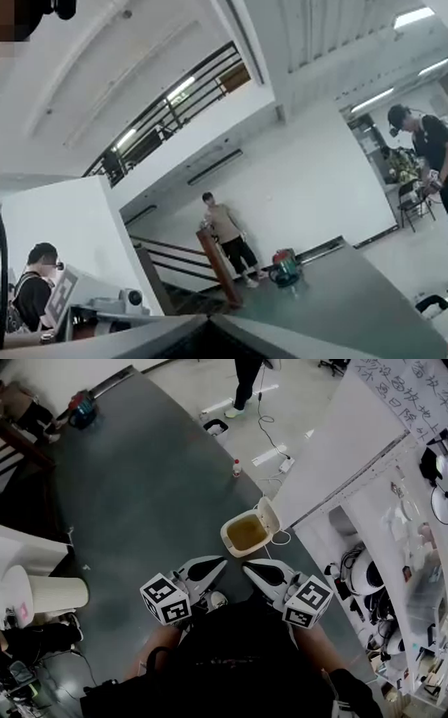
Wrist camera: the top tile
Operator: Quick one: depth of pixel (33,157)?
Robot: 14.5 ft.
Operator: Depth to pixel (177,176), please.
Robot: 12.5 ft.
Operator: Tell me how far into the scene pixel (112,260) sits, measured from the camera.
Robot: 4.7 ft.
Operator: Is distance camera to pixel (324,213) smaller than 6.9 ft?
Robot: No.
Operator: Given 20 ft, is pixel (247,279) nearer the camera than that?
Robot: Yes.
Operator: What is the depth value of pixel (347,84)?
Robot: 12.0 ft.
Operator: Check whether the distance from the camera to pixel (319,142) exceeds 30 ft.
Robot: No.
